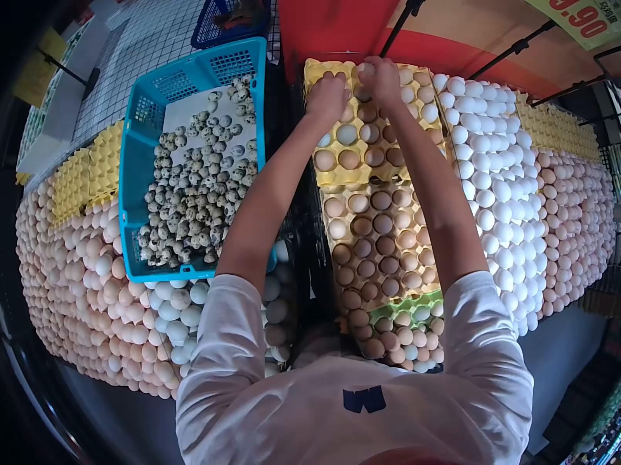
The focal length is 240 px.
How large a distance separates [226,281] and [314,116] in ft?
0.90

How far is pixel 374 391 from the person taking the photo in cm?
24.5

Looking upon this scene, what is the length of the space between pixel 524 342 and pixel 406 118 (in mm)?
721

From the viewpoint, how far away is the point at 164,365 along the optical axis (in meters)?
0.45

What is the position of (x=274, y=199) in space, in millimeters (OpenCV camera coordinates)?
(-48, -43, 311)

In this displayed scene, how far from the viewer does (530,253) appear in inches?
14.95

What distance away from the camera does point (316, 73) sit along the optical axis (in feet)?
1.37

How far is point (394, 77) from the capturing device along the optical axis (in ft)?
1.09

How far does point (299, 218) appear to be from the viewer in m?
0.57

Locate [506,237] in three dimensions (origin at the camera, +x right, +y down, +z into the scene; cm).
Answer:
(42.8, 0.8, 39.4)

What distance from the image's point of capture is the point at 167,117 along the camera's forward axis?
0.49m

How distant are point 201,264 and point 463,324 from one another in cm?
43.6

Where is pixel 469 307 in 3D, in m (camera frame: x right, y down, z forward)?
(0.168, 0.081, 0.205)

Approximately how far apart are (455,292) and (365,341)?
30.0cm

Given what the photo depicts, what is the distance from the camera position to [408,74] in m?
0.41

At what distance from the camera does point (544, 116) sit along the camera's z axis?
1.462 ft

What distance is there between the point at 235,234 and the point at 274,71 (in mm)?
421
